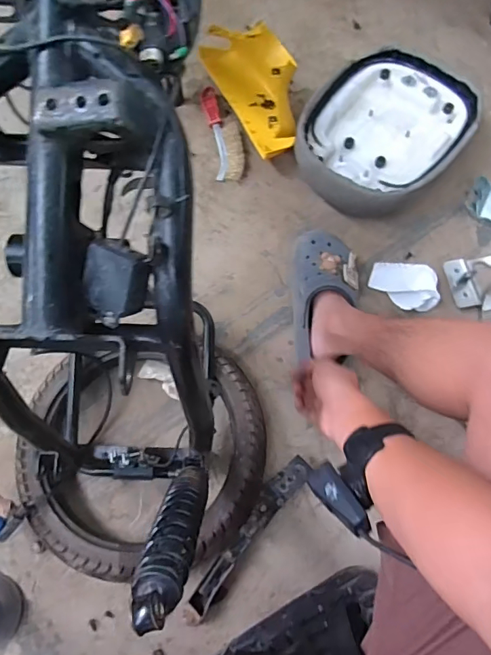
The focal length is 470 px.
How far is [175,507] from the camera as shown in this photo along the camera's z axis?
0.495 metres

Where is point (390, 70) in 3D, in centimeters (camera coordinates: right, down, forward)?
(28.2, -50.0, 90.7)

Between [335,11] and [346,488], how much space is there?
3.572 feet

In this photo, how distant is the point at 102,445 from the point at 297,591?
1.214 feet

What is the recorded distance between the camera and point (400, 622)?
0.392 meters

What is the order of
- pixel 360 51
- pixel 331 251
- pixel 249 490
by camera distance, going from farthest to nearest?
1. pixel 360 51
2. pixel 331 251
3. pixel 249 490

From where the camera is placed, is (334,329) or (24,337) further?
(334,329)

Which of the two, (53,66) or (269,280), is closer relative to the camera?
(53,66)

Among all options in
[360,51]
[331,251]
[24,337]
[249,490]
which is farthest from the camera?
[360,51]

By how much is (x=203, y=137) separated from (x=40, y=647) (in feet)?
2.971

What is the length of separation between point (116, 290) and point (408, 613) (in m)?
0.359

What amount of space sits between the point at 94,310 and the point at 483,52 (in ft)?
3.536

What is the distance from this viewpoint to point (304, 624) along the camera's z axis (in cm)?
56.3

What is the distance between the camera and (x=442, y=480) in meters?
0.344

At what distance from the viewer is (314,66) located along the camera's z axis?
3.352 ft

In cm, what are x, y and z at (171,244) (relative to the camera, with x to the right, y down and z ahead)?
(-5.8, -6.5, 36.6)

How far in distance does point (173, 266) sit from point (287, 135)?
1.970 ft

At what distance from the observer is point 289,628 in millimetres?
569

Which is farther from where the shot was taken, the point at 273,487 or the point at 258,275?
the point at 258,275

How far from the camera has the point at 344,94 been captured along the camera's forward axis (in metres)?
0.885

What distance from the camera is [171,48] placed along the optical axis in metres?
0.367

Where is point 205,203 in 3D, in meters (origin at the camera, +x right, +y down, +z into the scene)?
(-0.076, -0.239, 0.897)

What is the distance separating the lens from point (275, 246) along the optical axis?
870 mm
